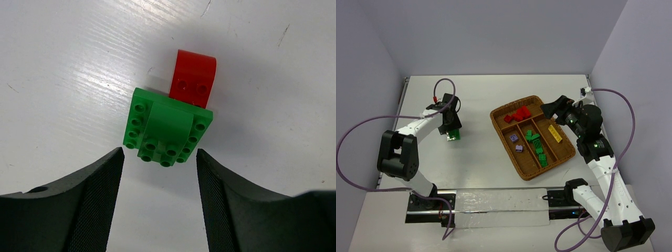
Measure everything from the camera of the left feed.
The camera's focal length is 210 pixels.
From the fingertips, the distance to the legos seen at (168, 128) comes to 2 cm.
